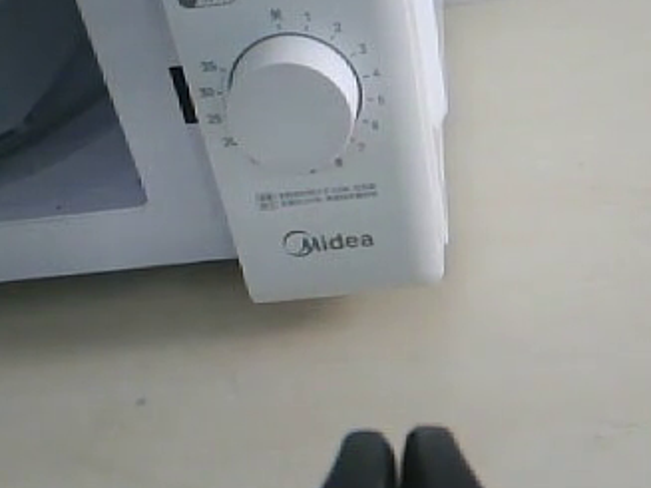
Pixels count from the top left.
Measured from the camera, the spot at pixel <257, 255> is 0.383 meters away.
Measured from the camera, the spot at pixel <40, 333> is 0.440 meters away.
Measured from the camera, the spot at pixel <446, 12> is 0.642 meters away.
